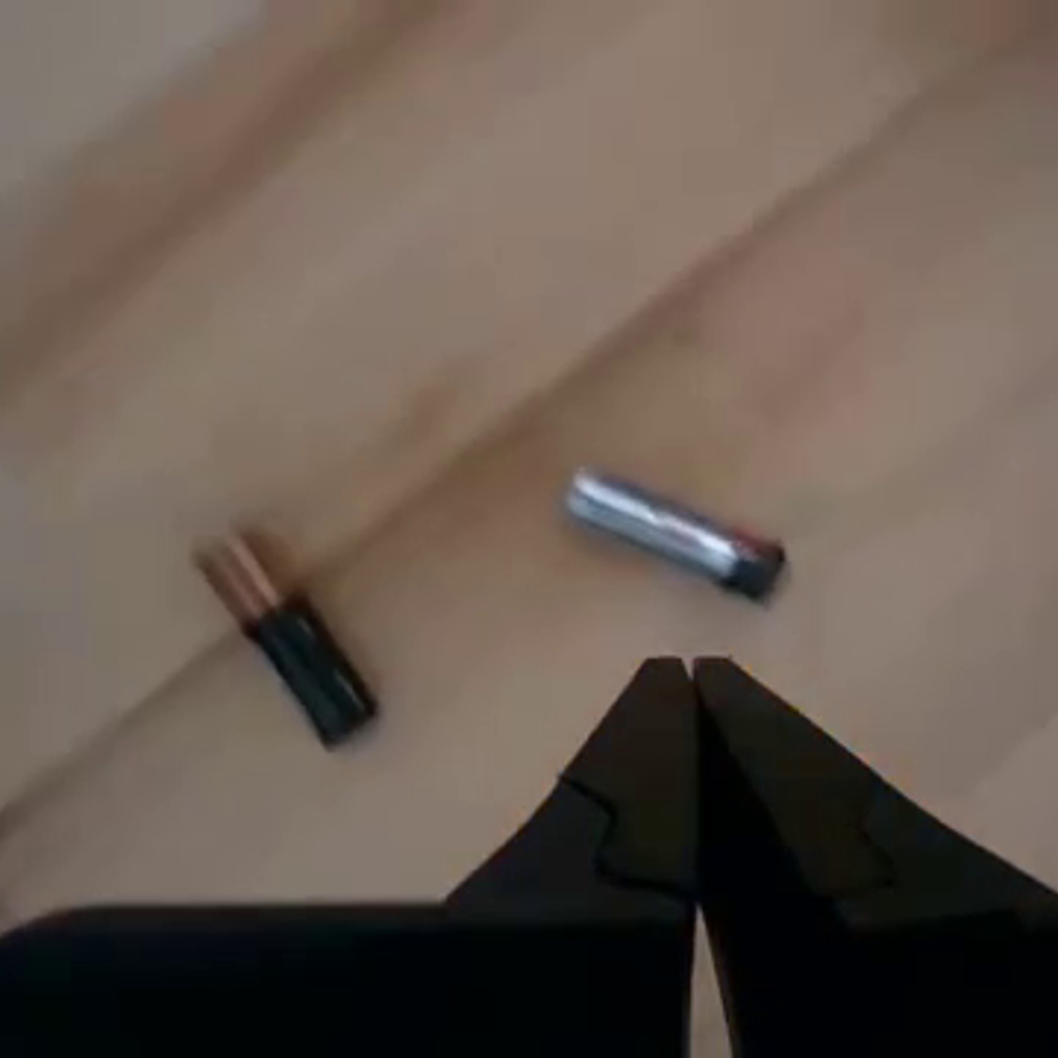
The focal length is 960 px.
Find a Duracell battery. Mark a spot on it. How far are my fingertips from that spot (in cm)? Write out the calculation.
Where the fingertips would meet: at (682, 704), depth ≈ 11.0 cm
Duracell battery: at (245, 571), depth ≈ 19.5 cm
Forward = object depth − fingertip depth = 19.5 − 11.0 = 8.5 cm
Right of the fingertips ≈ -8.2 cm
Down from the fingertips ≈ -1.2 cm
Total distance = √(forward² + right² + down²) = √(8.5² + (-8.2)² + (-1.2)²) = 11.9 cm
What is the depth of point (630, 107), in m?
0.20
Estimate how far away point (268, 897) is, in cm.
20.6
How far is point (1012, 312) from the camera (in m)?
0.22
